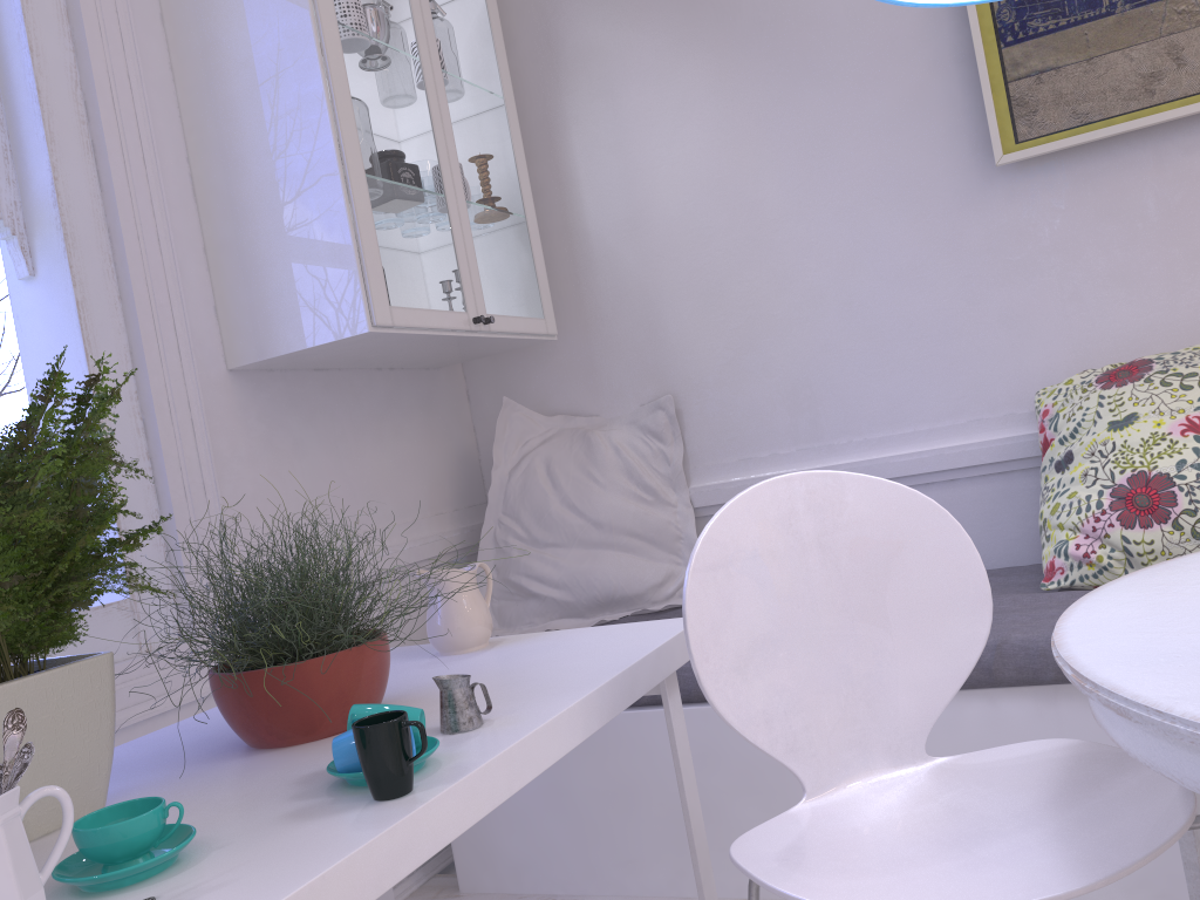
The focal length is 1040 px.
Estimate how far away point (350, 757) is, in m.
1.073
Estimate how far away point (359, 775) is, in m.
1.107
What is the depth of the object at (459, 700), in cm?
126.1
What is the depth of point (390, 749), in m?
1.001
